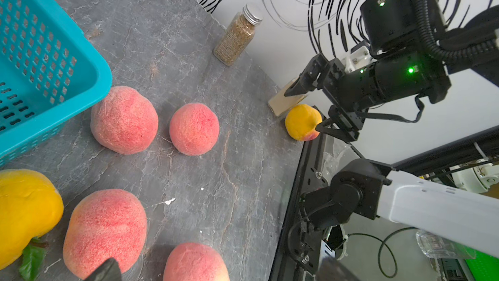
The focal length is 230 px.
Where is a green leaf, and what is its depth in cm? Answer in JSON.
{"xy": [35, 249], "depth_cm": 20.5}
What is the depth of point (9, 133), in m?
0.158
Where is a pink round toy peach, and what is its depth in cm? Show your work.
Pixel: (195, 122)
Edges: (169, 129), (219, 129)
Size in pixels = 219 - 169 = 50 px
Real size ≈ 7.0 cm
Depth = focal length · real size / size in pixels = 230 · 7.0 / 50 = 32.2 cm
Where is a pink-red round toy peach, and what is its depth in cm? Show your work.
Pixel: (123, 116)
Edges: (105, 146), (144, 97)
Size in pixels = √((144 - 105)² + (146 - 97)²) = 63 px
Real size ≈ 7.1 cm
Depth = focal length · real size / size in pixels = 230 · 7.1 / 63 = 25.9 cm
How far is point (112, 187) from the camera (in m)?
0.280
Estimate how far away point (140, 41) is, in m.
0.402
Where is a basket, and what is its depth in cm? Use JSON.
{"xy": [2, 70], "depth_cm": 26.4}
